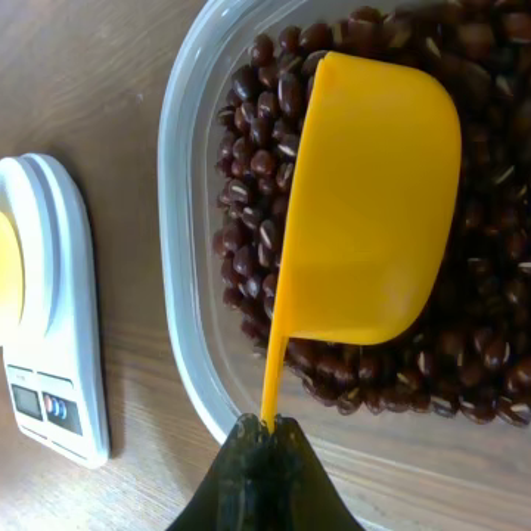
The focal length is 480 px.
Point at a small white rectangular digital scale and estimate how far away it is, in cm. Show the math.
Position in the image: (52, 351)
Edges: (29, 154), (66, 457)
Span in the image = sqrt((66 - 29)^2 + (457 - 154)^2) = 305 px
Real span ≈ 21.6 cm
Depth = focal length * real span / span in the image = 480 * 21.6 / 305 = 34.0 cm
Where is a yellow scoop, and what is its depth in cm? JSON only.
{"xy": [373, 192], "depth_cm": 9.4}
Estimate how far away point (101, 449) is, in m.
0.313
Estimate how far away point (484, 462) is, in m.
0.145
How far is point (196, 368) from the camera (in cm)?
12.6
